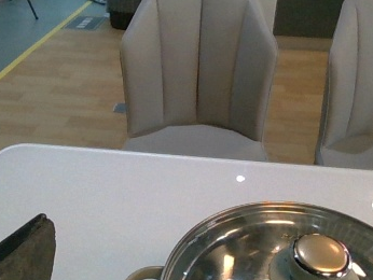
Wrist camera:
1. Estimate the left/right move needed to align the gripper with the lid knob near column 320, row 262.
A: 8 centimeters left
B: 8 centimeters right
B
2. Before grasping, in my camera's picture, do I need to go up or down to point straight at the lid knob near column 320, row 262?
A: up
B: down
B
